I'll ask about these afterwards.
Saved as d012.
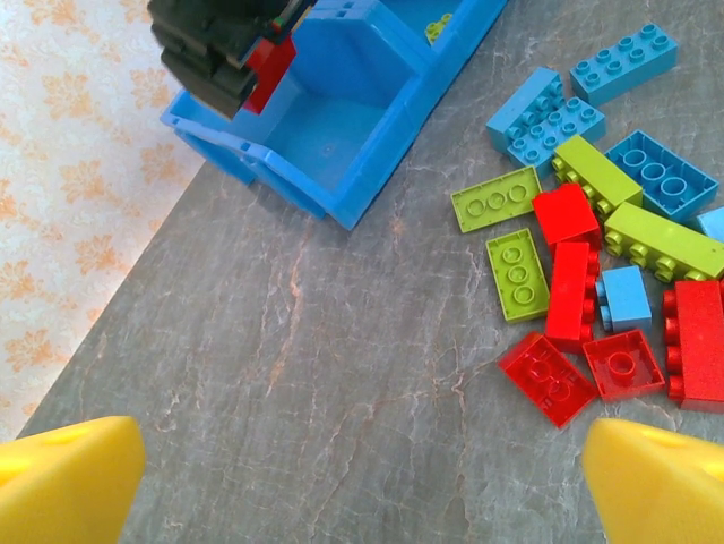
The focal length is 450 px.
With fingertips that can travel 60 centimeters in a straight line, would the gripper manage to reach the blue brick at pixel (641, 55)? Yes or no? Yes.
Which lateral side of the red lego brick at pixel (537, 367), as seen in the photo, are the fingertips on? left
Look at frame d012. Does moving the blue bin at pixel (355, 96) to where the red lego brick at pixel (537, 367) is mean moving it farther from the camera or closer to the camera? closer
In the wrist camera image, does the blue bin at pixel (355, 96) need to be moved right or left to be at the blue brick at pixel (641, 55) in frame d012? right
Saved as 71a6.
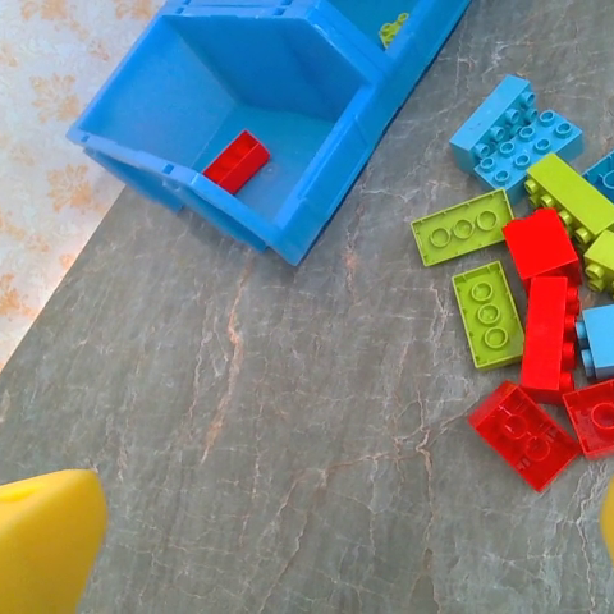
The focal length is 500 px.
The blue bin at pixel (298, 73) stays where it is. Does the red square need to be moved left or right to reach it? left
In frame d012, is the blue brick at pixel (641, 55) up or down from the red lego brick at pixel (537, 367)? up
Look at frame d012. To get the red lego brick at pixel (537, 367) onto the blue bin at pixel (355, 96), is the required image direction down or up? up
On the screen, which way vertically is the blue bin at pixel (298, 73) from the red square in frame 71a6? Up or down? up
